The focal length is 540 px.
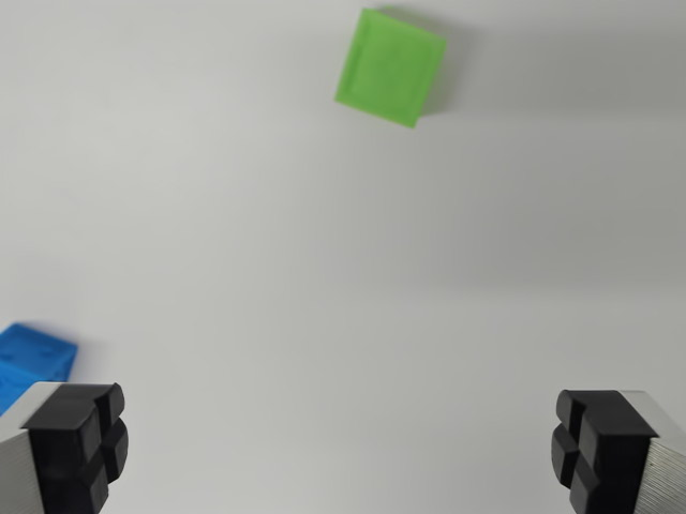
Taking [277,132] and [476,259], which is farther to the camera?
[476,259]

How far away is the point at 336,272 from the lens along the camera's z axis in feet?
1.389

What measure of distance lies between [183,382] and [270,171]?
0.636 ft

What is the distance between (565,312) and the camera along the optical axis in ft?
1.426

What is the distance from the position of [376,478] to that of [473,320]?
171 mm

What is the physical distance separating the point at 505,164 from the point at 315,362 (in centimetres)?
21.6

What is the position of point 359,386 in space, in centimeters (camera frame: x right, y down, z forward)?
(0.7, 10.7, 45.6)

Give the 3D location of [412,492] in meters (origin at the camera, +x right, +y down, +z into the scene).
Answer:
(0.055, 0.210, 0.490)

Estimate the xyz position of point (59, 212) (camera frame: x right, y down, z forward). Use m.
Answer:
(-0.218, -0.034, 0.408)

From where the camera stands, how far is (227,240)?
41.5cm

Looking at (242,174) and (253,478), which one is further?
(253,478)

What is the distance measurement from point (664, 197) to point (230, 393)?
37.3cm

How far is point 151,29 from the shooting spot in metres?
0.368

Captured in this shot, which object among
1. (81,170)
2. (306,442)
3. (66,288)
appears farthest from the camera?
(306,442)

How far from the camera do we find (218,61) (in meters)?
0.375

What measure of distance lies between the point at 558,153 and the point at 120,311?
0.356 metres

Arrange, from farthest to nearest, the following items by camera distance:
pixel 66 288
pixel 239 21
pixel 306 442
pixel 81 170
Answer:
pixel 306 442 > pixel 66 288 > pixel 81 170 > pixel 239 21

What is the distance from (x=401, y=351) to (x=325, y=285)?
85mm

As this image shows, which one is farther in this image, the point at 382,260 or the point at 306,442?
the point at 306,442

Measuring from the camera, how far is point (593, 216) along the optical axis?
0.410 metres

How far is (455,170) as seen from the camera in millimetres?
399

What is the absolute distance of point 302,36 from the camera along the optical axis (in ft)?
1.213

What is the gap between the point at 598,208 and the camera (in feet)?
1.338
